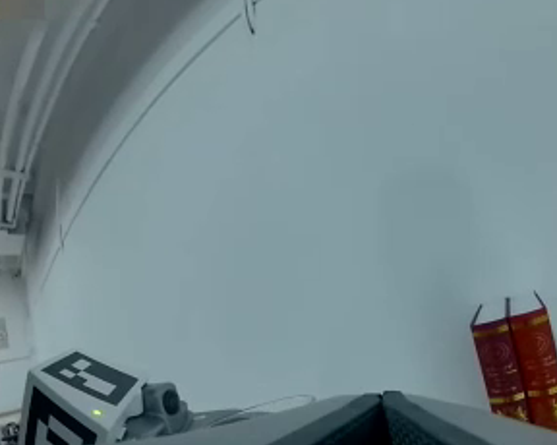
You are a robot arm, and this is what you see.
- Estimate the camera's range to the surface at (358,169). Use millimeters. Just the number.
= 602
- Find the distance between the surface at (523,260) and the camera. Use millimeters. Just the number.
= 365
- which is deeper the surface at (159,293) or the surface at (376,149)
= surface at (159,293)
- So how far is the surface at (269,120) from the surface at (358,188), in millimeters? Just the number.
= 345
